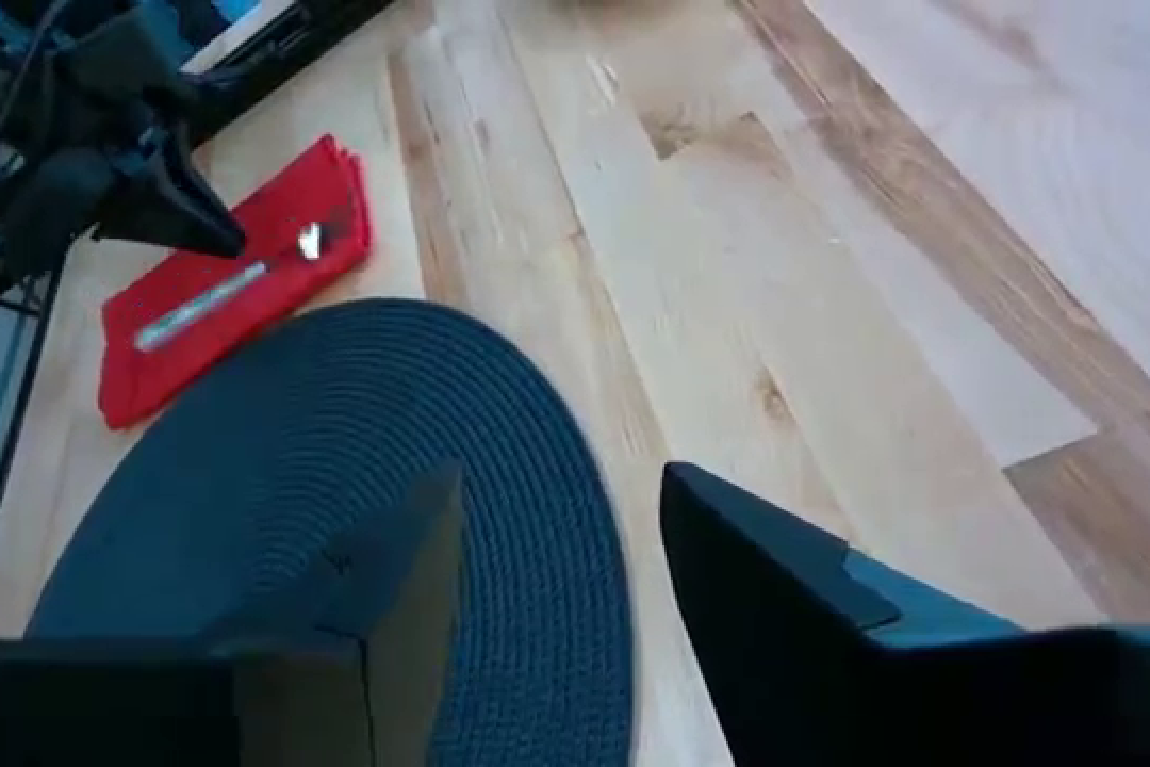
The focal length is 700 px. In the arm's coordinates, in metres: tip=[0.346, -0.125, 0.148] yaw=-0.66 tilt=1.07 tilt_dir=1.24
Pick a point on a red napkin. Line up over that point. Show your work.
Red napkin: pixel (311, 194)
Going straight down, the gripper lands at: (782, 682)
Error right in the image ≈ -0.229 m
Error up in the image ≈ 0.323 m
Image right, in the arm's axes = (cos(yaw), sin(yaw)) = (cos(-0.66), sin(-0.66)) = (0.790, -0.613)
Image up, in the arm's axes = (-sin(yaw), cos(yaw)) = (0.613, 0.790)
Move = error right × image right + error up × image up = -0.229 × (0.790, -0.613) + 0.323 × (0.613, 0.790) = (0.017, 0.396) m
New position = tip + move = (0.346, -0.125) + (0.017, 0.396) = (0.363, 0.271) m
Distance to move = √(0.017² + 0.396²) = 0.396 m
Lined up to begin with (within 0.02 m)? 0.396 ≥ 0.02, so no
